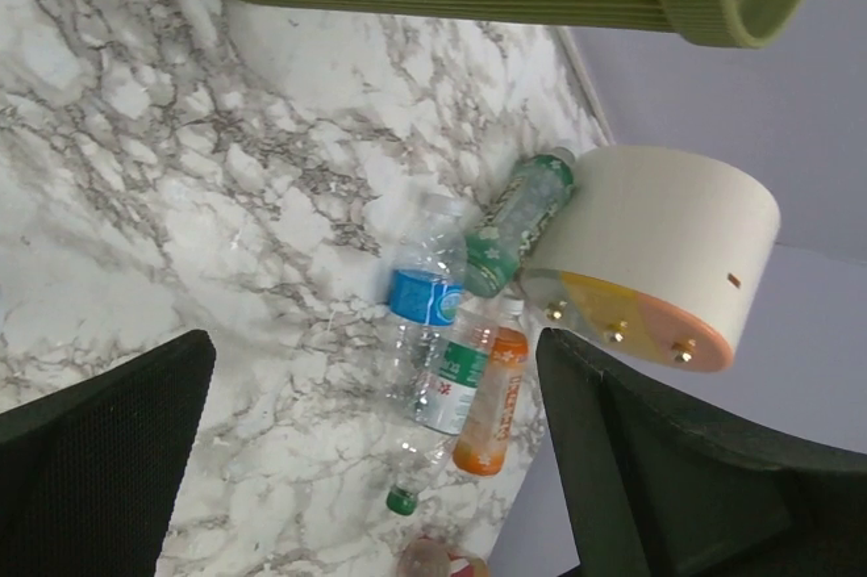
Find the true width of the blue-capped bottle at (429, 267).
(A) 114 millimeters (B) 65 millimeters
B
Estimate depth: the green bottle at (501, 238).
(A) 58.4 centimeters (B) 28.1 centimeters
A
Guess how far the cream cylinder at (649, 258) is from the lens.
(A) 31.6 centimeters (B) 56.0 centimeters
B
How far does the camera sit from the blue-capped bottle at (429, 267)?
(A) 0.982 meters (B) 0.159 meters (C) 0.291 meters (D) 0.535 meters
D
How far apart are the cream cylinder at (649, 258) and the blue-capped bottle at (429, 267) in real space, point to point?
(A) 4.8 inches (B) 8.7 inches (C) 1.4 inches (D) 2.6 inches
B
